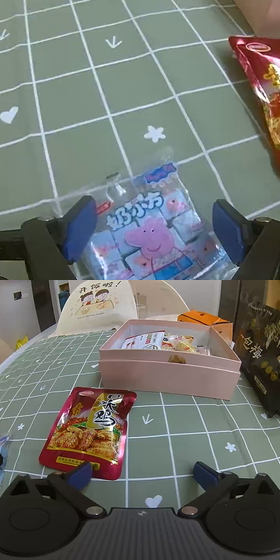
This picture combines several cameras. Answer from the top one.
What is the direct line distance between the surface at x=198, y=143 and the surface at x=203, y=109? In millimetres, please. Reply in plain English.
Going straight from the surface at x=198, y=143 to the surface at x=203, y=109 covers 28 millimetres.

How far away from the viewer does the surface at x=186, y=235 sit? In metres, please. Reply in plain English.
The camera is separated from the surface at x=186, y=235 by 0.150 metres.

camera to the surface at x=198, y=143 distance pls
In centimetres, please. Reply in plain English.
The surface at x=198, y=143 appears at a camera distance of 19.5 centimetres.

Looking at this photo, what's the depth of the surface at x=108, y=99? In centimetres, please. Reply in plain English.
In camera coordinates, the surface at x=108, y=99 has a depth of 21.4 centimetres.

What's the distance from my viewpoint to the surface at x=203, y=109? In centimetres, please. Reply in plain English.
The surface at x=203, y=109 has a depth from the camera of 21.0 centimetres.

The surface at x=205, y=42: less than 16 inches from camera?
yes

